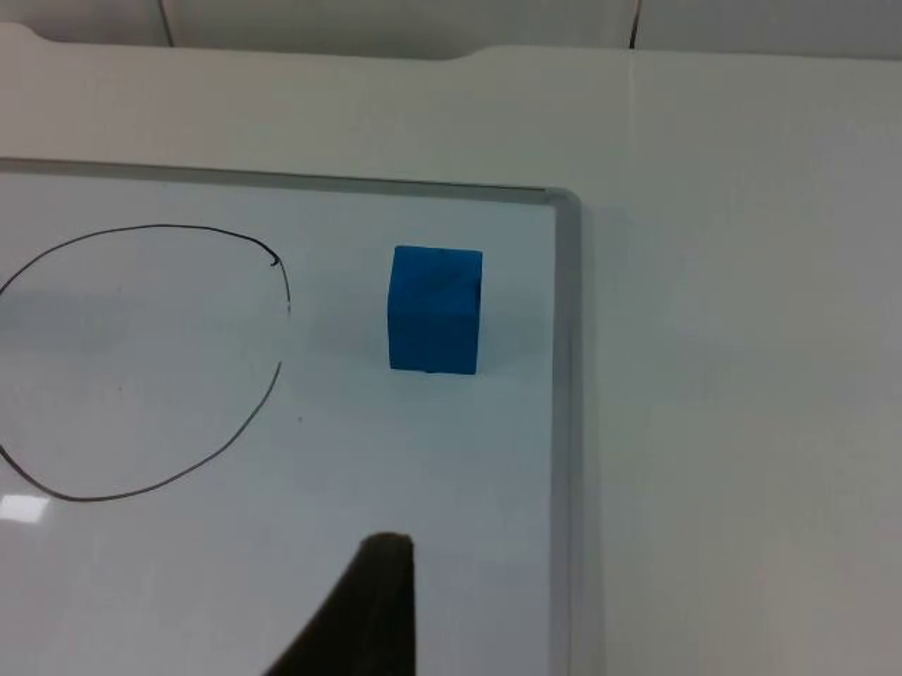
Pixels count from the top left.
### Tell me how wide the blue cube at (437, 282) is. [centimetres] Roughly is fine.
Around 5 centimetres across.

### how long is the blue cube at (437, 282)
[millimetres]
68 millimetres end to end.

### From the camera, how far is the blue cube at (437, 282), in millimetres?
Somewhere near 455 millimetres.

